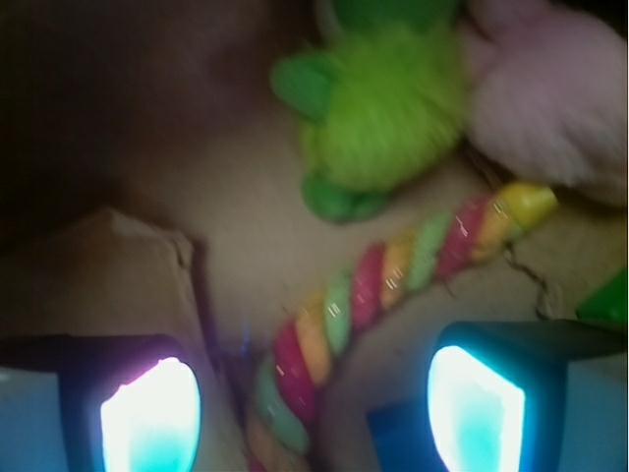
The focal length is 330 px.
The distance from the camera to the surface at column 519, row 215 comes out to 0.080 m.
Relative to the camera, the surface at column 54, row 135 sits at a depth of 0.085 m.
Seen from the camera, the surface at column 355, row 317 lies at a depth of 0.088 m.
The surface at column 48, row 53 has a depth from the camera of 0.069 m.
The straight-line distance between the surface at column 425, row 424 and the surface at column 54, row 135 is 0.132 m.
